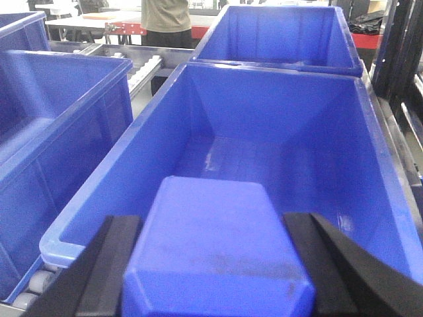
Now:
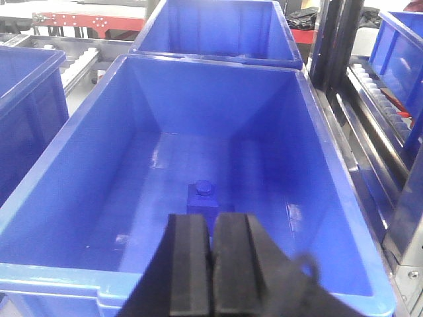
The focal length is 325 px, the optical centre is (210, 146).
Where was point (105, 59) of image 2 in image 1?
[167, 66]
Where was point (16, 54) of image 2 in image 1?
[90, 62]
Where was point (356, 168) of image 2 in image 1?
[420, 184]
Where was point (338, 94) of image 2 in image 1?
[403, 103]
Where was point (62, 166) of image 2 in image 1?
[125, 164]
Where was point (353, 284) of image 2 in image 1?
hidden
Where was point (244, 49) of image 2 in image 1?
[302, 56]
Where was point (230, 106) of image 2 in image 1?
[284, 113]
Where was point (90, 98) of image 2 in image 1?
[152, 103]
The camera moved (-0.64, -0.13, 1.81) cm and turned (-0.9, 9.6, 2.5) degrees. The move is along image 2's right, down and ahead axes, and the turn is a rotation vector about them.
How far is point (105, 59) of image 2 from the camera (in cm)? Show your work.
In image 1: (167, 66)
Lens distortion: small
Corrected for the turn = (167, 66) rotated by (0.9, -9.6, -2.5) degrees = (106, 61)
Disparity in y = 61 − 59 = 2 px, too small to triangulate
Depth by eye ≈ 112.8 cm
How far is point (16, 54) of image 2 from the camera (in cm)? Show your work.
In image 1: (90, 62)
Lens distortion: small
Corrected for the turn = (90, 62) rotated by (0.9, -9.6, -2.5) degrees = (19, 56)
Disparity in x = 19 − 16 = 3 px, too small to triangulate
Depth by eye ≈ 64.5 cm
